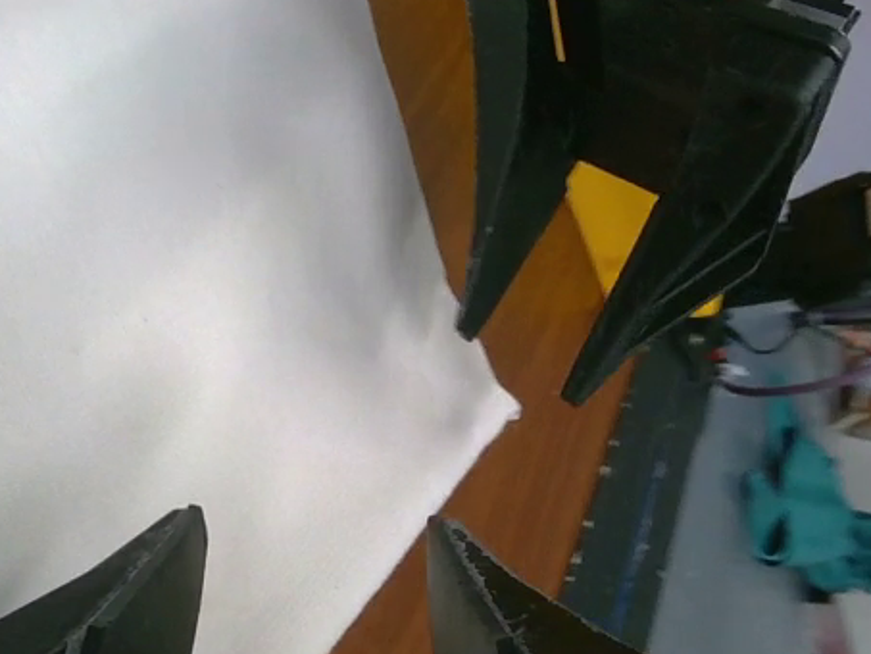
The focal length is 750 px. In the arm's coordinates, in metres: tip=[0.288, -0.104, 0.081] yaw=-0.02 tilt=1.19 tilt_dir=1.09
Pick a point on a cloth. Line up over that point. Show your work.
Cloth: at (83, 266)
Spot straight below the gripper: (108, 525)
Gap right in the picture ≈ -0.011 m
Gap up in the picture ≈ 0.068 m
Picture right, in the arm's axes = (cos(yaw), sin(yaw)) = (cos(-0.02), sin(-0.02)) = (1.000, -0.020)
Picture up, in the arm's axes = (-sin(yaw), cos(yaw)) = (0.020, 1.000)
Move = gap right * picture right + gap up * picture up = -0.011 * (1.000, -0.020) + 0.068 * (0.020, 1.000) = (-0.010, 0.068) m
Target = tip + move = (0.288, -0.104) + (-0.010, 0.068) = (0.278, -0.036) m
Length of the move = sqrt((-0.010)^2 + 0.068^2) = 0.069 m
Lined up to begin with (within 0.02 m)? 0.069 >= 0.02, so no
